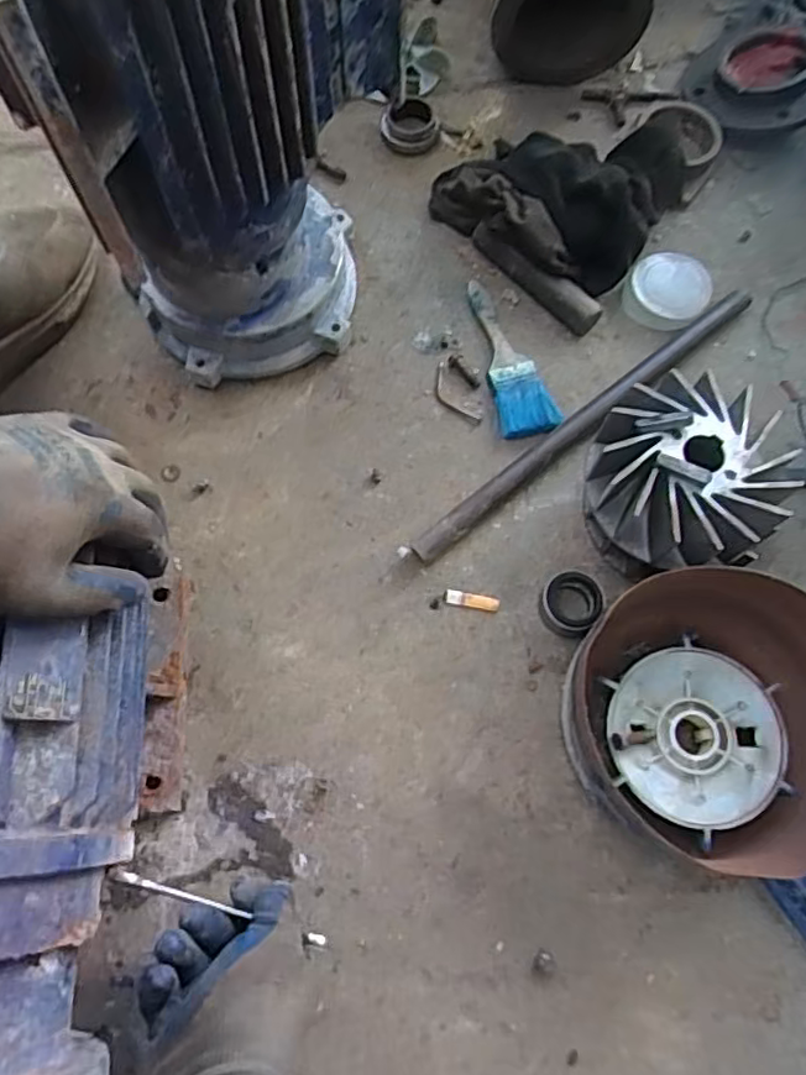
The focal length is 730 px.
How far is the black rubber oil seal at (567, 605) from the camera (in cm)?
55.6
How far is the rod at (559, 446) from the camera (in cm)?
61.6
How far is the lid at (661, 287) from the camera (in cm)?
66.1
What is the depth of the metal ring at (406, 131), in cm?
71.2
